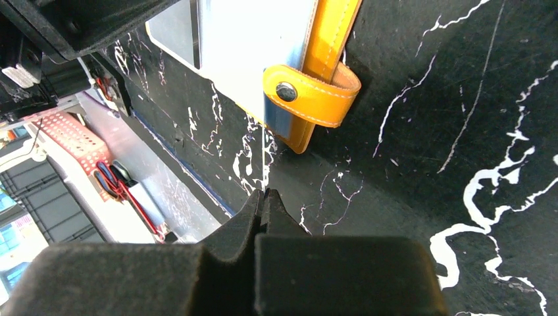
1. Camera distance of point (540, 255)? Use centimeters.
I'd estimate 10.7 cm.
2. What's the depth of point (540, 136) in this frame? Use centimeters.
The depth is 8.8 cm.
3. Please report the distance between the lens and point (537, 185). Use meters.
I'd say 0.095 m.
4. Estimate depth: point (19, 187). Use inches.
About 88.6 in from the camera.
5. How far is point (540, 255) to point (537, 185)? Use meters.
I'd say 0.032 m.
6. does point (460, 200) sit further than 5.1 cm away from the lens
Yes
